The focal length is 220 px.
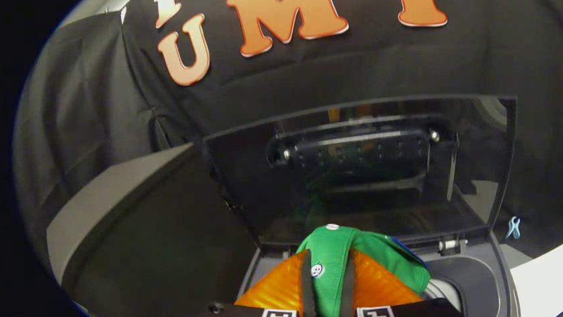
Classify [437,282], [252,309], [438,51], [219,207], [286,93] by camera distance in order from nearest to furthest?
[252,309] → [437,282] → [219,207] → [438,51] → [286,93]

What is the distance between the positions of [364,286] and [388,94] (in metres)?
0.714

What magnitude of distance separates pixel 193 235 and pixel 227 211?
93mm

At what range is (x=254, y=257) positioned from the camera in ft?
1.310

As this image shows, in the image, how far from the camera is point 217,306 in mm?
70

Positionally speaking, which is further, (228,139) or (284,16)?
(284,16)

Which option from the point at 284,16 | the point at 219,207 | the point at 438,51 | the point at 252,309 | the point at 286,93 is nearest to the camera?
the point at 252,309

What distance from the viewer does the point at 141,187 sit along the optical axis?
24.3cm

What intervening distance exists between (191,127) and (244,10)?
0.719 meters

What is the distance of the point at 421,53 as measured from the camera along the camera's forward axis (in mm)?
513

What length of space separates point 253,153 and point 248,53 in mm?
635

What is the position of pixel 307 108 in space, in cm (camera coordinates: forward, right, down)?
(79.2, 9.2, -21.4)

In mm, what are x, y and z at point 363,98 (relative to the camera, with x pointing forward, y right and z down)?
(686, 272, -240)

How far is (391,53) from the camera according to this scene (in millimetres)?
555

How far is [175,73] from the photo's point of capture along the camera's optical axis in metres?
0.919

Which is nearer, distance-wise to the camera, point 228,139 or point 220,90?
point 228,139

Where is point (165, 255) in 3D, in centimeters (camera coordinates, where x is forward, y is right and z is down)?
(24.9, -17.3, 15.0)

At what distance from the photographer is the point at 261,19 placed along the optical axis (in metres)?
0.634

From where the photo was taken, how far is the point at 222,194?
1.230ft

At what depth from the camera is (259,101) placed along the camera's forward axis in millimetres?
852

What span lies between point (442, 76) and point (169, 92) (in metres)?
1.220

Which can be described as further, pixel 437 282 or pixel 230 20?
pixel 230 20

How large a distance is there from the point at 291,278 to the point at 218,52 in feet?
3.037
